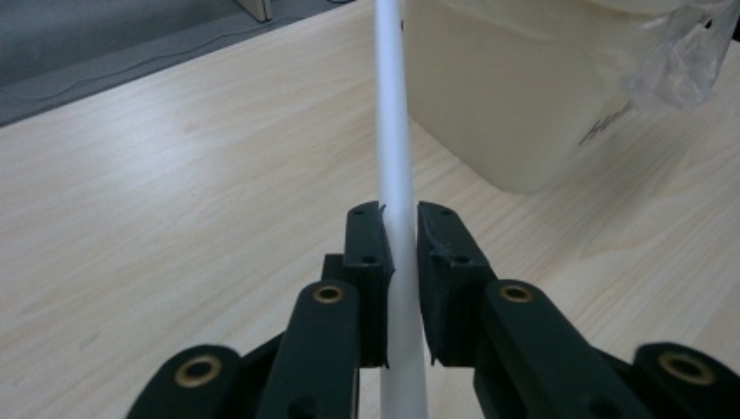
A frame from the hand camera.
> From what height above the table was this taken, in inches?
The camera is at 8.1 inches.
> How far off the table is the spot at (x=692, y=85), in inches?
Its height is 3.5 inches.
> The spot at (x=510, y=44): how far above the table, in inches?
It's 3.9 inches up.
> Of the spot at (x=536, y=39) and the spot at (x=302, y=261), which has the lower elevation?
It's the spot at (x=302, y=261).
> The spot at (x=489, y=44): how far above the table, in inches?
It's 3.6 inches up.
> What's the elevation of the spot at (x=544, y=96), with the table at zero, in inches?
It's 3.2 inches up.
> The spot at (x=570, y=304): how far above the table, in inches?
It's 0.0 inches up.
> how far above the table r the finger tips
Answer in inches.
The drop is 4.3 inches.
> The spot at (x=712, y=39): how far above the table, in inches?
It's 4.1 inches up.
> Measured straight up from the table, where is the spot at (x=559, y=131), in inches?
Its height is 2.4 inches.
